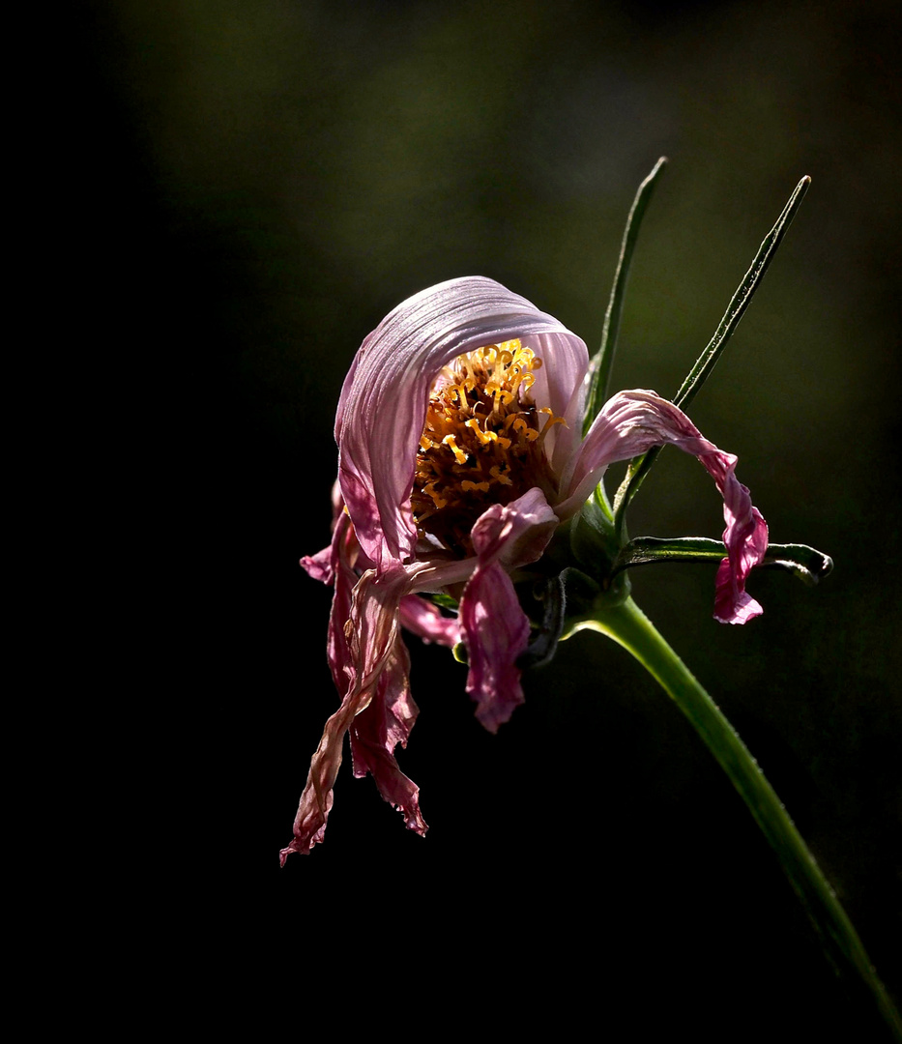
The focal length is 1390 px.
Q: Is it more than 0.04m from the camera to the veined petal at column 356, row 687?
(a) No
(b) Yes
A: b
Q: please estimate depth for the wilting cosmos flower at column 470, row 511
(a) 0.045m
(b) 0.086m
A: b
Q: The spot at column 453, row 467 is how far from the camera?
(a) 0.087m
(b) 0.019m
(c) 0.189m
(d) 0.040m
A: a
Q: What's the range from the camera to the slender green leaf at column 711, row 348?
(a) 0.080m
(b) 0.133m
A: a
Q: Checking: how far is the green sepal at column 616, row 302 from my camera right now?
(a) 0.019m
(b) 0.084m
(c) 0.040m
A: b
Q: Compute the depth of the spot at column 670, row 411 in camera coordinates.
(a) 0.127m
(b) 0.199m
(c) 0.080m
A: c
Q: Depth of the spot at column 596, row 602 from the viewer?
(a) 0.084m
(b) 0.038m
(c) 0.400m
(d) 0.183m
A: a
